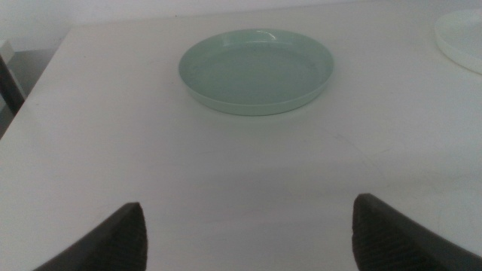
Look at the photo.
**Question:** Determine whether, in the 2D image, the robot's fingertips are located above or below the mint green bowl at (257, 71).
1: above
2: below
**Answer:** 2

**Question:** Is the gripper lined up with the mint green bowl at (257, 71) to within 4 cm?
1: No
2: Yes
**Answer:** 2

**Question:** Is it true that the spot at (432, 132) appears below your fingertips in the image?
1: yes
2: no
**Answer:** 2

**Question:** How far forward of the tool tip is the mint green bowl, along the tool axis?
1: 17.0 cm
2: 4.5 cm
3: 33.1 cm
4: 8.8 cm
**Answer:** 3

